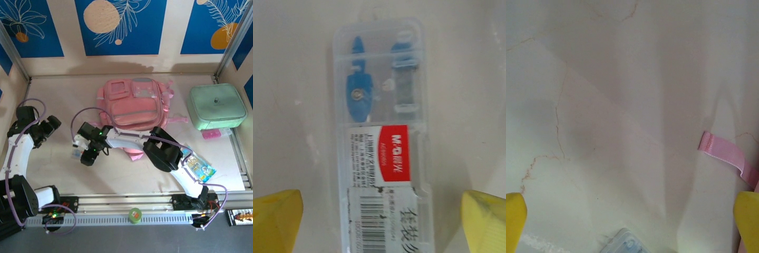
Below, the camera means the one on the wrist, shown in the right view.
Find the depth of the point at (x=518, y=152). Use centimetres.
about 17.5cm
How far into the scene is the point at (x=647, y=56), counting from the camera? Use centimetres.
about 22.1cm
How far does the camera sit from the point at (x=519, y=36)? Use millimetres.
about 170mm
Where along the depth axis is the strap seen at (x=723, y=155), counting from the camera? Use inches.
about 10.7in
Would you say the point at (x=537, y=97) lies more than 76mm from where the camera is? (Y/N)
Y
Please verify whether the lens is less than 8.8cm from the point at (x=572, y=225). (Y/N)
N
